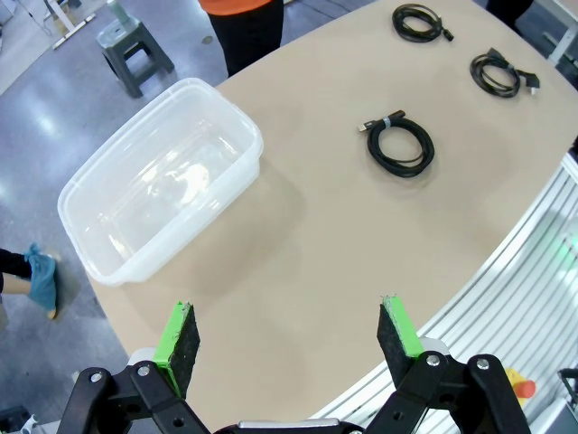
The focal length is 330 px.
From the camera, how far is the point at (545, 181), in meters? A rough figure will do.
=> 0.51
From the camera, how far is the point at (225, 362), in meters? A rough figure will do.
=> 0.48
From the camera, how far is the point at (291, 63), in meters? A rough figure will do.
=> 0.64
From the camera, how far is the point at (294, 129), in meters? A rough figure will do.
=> 0.59
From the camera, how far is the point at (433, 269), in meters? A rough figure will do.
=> 0.49
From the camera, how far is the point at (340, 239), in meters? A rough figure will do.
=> 0.52
